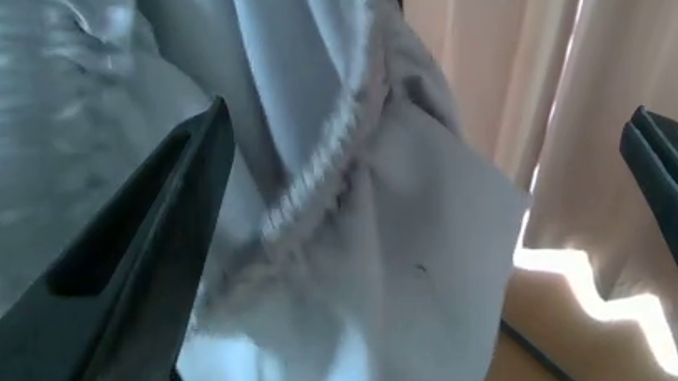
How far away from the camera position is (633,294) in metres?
1.00

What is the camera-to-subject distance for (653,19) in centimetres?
60.9

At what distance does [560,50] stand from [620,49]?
3.63 inches

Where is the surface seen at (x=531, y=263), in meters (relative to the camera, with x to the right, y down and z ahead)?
(0.396, 0.148, 1.094)

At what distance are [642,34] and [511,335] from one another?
0.62m

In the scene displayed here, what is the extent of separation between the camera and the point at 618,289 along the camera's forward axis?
100.9 cm

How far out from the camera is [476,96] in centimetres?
91.0

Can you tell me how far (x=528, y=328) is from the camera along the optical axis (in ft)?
3.37

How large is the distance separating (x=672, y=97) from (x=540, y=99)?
201mm

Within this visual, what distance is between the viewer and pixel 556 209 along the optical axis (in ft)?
3.20

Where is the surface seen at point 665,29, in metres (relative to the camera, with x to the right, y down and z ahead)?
(0.396, -0.194, 0.612)

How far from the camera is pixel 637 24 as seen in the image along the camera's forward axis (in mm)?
624

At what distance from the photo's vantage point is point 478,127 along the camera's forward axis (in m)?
0.97

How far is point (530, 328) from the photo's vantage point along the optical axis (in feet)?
3.37

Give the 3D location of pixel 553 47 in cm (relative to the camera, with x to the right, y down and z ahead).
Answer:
(30.8, -20.4, 74.3)

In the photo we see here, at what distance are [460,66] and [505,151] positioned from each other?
0.19m

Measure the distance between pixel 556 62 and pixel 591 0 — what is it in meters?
0.13
